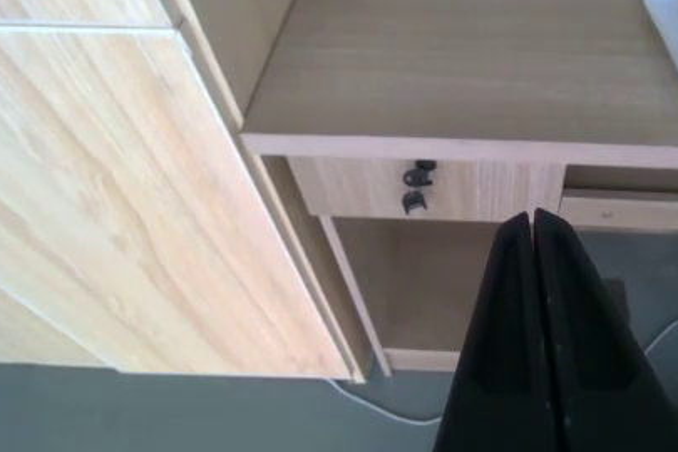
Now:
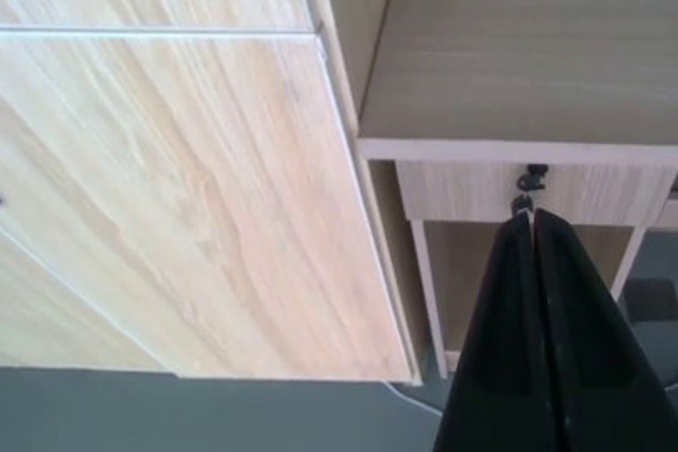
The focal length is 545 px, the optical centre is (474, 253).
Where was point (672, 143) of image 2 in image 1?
[549, 139]
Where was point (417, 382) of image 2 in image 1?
[359, 380]
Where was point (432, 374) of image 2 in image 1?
[375, 371]
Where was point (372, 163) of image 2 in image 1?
[265, 158]
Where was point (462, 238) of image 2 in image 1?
[408, 237]
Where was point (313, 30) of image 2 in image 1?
[172, 26]
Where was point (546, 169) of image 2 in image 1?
[435, 166]
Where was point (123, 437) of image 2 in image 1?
[64, 432]
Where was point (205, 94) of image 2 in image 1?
[81, 88]
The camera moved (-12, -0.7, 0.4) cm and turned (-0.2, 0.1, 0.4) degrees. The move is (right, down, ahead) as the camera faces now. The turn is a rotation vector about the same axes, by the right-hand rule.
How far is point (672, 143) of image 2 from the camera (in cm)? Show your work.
Same point in image 1: (549, 139)
Lens distortion: small
With the camera's turn undone = (549, 139) rotated by (0.2, -0.1, -0.4) degrees = (547, 137)
Parallax in x = 547 − 672 = -125 px
Pixels from centre = 547 − 474 = 73 px
Depth = (focal length × move right − pixels from centre × move ahead) ÷ parallax = (545 × (-12) − 73 × 0.4) ÷ (-125) = (-6540 − 29.2) ÷ (-125) = -6569.2 ÷ (-125) = 52.6 cm
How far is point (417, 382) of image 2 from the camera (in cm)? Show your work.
Same point in image 1: (359, 380)
Lens distortion: small
With the camera's turn undone = (359, 380) rotated by (0.2, -0.1, -0.4) degrees = (359, 379)
Parallax in x = 359 − 417 = -58 px
Pixels from centre = 359 − 474 = -115 px
Depth = (focal length × move right − pixels from centre × move ahead) ÷ parallax = (545 × (-12) − (-115) × 0.4) ÷ (-58) = (-6540 − (-46)) ÷ (-58) = -6494 ÷ (-58) = 112.0 cm
